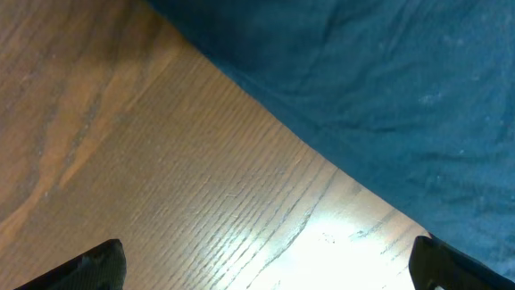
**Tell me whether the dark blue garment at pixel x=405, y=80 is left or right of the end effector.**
right

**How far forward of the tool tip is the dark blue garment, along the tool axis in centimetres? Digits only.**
14.3

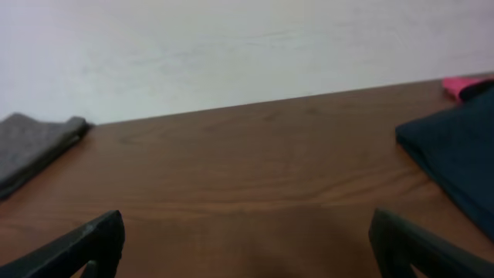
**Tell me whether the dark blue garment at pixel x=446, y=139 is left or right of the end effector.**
right

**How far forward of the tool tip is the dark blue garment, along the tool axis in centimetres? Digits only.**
23.3

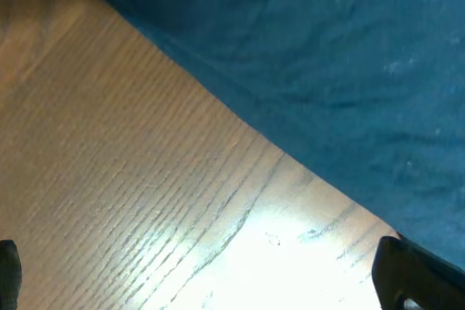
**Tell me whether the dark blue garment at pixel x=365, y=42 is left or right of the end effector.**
right

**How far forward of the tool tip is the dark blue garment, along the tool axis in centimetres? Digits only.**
14.3

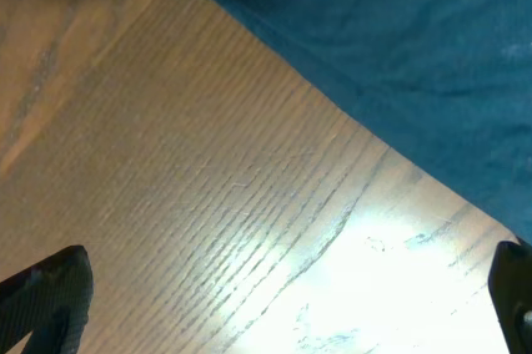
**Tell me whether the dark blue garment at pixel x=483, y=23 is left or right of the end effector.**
right

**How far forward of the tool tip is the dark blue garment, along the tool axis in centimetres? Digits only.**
14.3

